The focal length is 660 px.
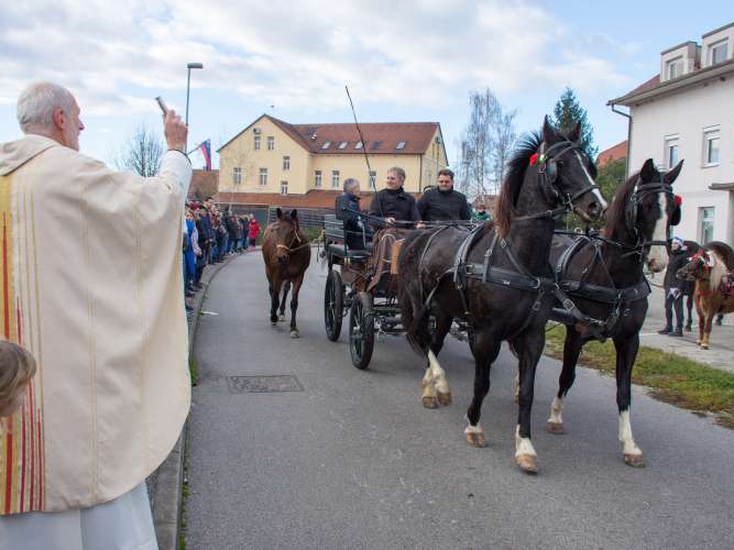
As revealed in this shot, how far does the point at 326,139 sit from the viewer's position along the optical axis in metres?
69.4

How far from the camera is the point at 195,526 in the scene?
3.80 m

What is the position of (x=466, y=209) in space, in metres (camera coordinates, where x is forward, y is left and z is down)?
(8.43, -1.28, -0.84)

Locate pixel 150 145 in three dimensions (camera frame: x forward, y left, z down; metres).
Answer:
(44.88, 14.53, -8.69)

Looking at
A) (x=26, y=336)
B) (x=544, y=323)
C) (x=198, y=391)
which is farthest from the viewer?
(x=198, y=391)

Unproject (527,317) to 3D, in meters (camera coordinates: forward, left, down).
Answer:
(4.89, -1.21, 0.32)

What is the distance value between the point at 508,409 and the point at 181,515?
357cm

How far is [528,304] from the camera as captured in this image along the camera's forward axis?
4.87m

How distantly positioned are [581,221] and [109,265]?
3.54m

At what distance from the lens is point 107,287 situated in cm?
207

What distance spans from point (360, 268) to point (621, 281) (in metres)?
4.33

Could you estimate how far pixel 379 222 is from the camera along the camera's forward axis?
8392 millimetres

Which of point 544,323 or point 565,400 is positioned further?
point 565,400

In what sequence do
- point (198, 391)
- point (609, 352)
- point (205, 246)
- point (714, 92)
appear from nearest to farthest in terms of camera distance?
point (198, 391), point (609, 352), point (205, 246), point (714, 92)

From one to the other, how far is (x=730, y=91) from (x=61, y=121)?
2660cm

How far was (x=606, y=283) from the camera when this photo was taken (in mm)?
5358

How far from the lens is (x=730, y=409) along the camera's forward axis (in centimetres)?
658

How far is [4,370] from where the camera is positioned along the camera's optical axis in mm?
1814

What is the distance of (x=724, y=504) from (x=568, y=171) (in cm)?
245

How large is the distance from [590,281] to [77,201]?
449 cm

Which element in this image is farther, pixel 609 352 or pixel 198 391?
pixel 609 352

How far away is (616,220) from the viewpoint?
205 inches

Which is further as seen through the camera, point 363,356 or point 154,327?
point 363,356
